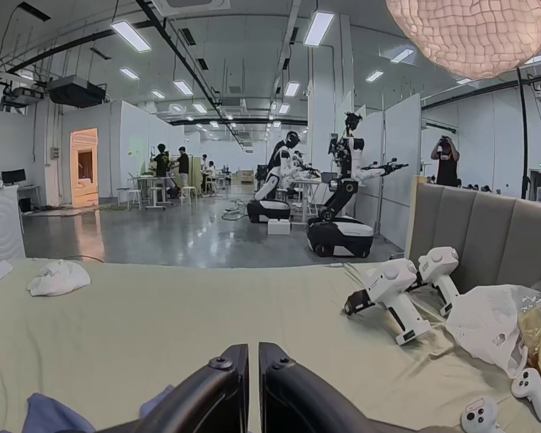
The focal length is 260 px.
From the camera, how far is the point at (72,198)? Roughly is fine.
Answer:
579 cm.
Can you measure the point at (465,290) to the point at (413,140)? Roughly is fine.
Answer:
222 cm.
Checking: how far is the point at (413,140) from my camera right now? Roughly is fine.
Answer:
238 cm.
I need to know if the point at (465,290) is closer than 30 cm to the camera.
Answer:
No.
